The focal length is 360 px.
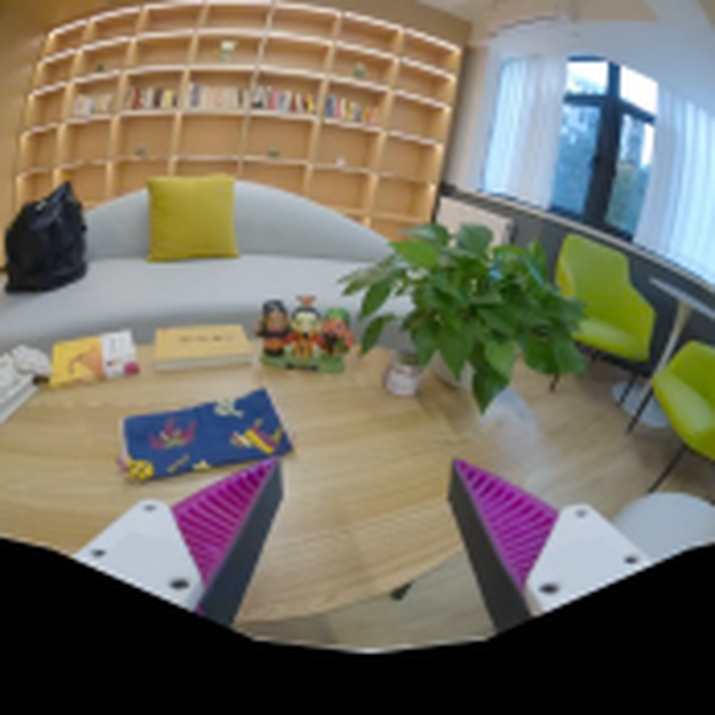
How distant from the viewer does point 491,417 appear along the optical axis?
2.266ft

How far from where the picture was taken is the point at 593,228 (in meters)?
2.208

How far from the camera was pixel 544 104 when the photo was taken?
210.4 cm

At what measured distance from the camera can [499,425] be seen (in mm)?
672

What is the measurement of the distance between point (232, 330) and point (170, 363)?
172 mm

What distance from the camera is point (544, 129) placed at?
86.94 inches

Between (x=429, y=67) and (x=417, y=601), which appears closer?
(x=417, y=601)

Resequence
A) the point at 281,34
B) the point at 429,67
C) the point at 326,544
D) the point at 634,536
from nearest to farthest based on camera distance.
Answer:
1. the point at 326,544
2. the point at 634,536
3. the point at 281,34
4. the point at 429,67

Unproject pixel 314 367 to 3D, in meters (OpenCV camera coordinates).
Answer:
(-0.088, 0.022, 0.735)

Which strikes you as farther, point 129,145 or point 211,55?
point 129,145

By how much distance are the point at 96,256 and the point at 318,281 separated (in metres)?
0.998

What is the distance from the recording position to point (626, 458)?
130.4 centimetres

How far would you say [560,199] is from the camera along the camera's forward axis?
95.76 inches

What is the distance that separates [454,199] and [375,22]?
1819 mm

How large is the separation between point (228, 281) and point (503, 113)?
2.938m

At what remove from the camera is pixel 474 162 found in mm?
2808

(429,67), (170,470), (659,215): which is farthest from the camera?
(429,67)

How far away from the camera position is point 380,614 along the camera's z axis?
720 millimetres

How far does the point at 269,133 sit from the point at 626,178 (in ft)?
9.565

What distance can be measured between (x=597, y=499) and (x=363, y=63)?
11.241 ft

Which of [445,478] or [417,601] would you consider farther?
[417,601]

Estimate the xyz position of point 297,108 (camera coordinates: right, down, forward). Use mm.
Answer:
(-515, -2026, 2415)

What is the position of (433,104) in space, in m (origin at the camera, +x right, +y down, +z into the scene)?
(0.677, -2.272, 2.614)
